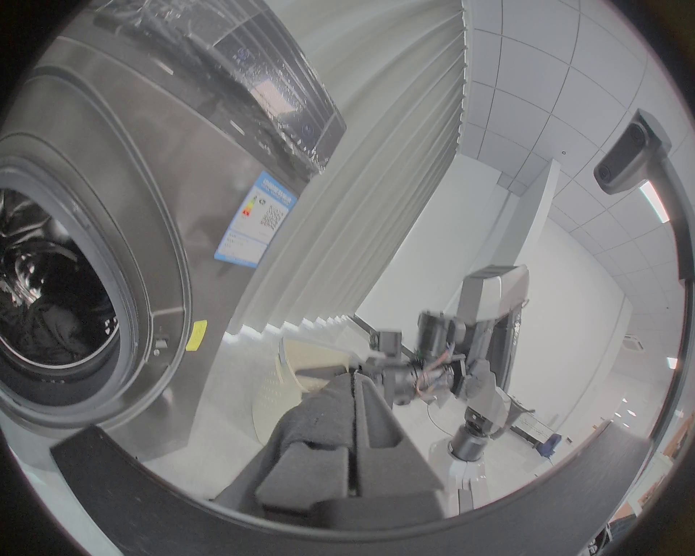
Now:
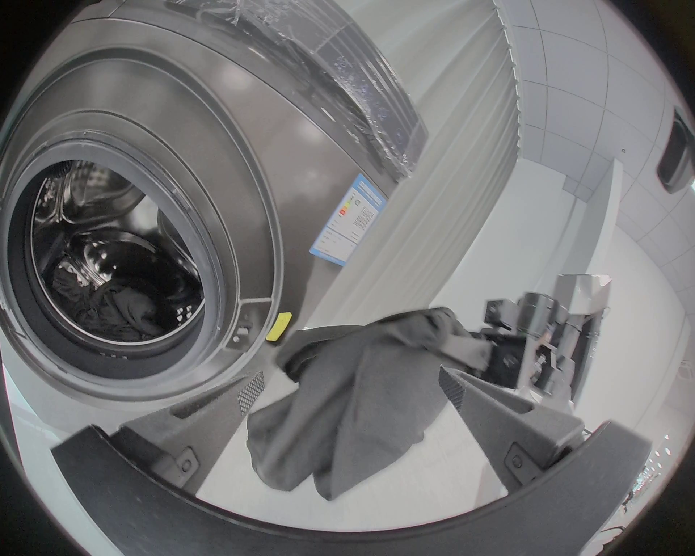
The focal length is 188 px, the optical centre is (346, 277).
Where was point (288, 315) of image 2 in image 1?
[204, 323]
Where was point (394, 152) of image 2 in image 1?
[300, 147]
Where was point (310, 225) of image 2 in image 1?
[212, 229]
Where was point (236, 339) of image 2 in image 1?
[156, 352]
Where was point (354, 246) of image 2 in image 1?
[264, 247]
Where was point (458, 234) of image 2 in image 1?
[392, 225]
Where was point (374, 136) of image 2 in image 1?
[276, 131]
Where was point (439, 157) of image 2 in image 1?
[374, 150]
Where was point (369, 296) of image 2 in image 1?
[306, 289]
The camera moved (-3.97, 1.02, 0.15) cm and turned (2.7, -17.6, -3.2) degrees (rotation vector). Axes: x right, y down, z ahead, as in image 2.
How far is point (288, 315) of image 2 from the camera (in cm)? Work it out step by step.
Match in image 1: (204, 323)
Lens distortion: too large to triangulate
Estimated depth ≈ 25.8 cm
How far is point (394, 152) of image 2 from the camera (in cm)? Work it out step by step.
Match in image 1: (300, 147)
Lens distortion: too large to triangulate
Estimated depth ≈ 18.9 cm
